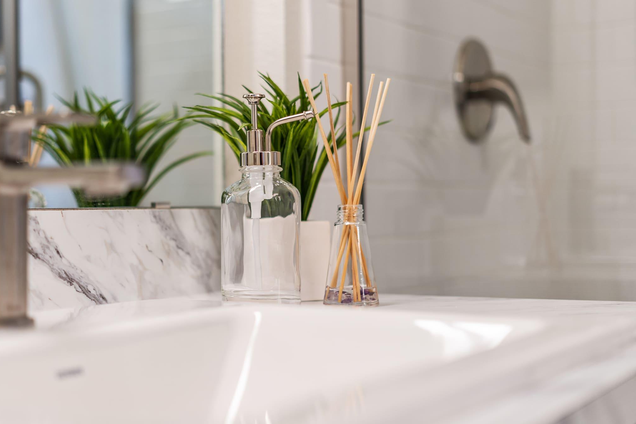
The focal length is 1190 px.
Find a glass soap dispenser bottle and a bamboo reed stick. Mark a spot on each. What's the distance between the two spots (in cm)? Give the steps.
Glass soap dispenser bottle: at (261, 222), depth ~ 107.1 cm
Bamboo reed stick: at (360, 179), depth ~ 107.5 cm
Gap in the image plane ~ 9.8 cm
Depth gap = 107.5 - 107.1 = 0.4 cm
Total distance = sqrt(gap in the image plane**2 + depth gap**2) = sqrt(9.8**2 + 0.4**2) = 9.8 cm
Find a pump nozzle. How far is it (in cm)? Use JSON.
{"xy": [264, 137], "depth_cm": 107.3}
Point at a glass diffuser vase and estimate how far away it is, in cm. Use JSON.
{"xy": [350, 262], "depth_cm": 106.2}
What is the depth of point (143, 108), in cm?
118.8
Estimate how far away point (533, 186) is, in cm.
126.4
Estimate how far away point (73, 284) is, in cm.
103.9
